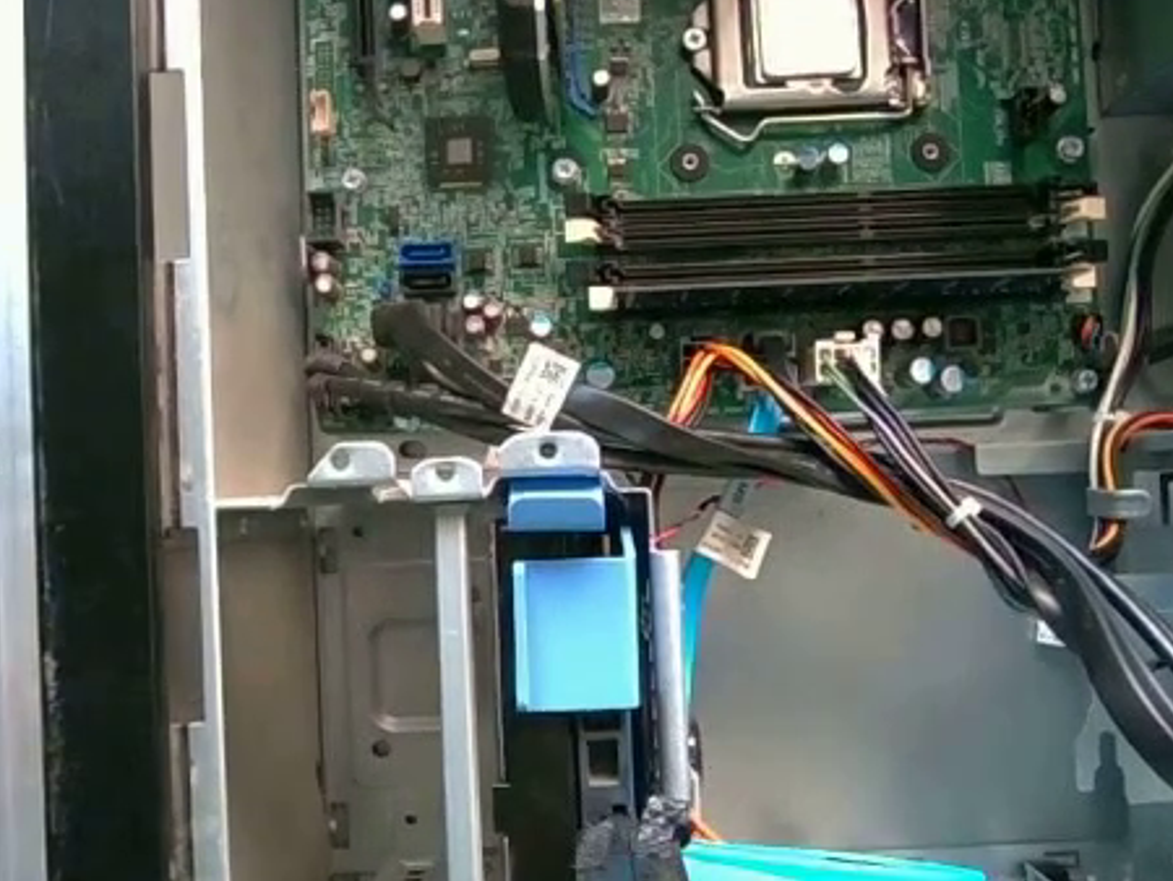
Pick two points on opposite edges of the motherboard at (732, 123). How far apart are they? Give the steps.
Actual size ≈ 24.4 cm
Endpoints: (306, 123), (1088, 123)
Size in pixels = 1088 - 306 = 782 px
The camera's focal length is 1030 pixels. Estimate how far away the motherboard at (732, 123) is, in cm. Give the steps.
Distance = focal length * actual size / size in pixels = 1030 * 24.4 / 782 = 32.1 cm
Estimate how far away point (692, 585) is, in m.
0.28
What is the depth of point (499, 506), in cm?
18.1
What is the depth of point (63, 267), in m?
0.16
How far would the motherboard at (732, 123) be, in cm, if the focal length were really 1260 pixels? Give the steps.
Distance = focal length * actual size / size in pixels = 1260 * 24.4 / 782 = 39.3 cm
